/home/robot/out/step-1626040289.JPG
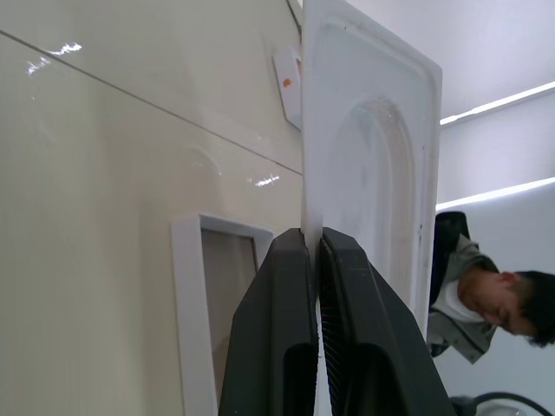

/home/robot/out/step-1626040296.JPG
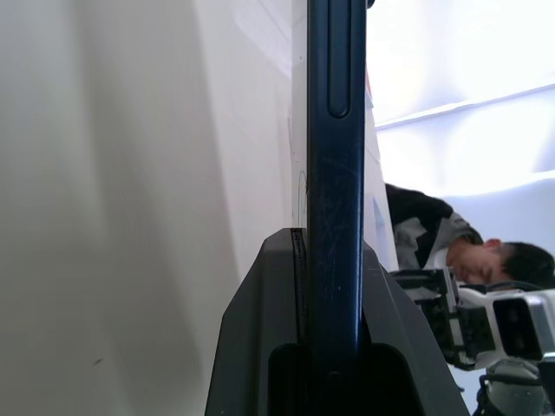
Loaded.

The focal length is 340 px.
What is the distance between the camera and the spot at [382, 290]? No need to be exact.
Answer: 7 centimeters or so.
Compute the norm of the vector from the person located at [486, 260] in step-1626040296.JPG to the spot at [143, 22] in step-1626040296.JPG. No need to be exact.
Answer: 99 centimeters
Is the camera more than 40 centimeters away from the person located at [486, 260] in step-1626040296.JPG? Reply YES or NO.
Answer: YES
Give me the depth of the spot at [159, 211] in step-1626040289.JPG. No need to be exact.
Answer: I'd say 20 centimeters.
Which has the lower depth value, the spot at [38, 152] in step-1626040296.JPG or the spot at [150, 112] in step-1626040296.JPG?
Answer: The nearer one is the spot at [38, 152] in step-1626040296.JPG.
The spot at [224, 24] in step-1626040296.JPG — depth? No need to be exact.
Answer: Roughly 21 centimeters from the viewpoint.
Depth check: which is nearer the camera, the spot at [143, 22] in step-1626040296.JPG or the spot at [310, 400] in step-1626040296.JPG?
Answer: The spot at [310, 400] in step-1626040296.JPG is closest.
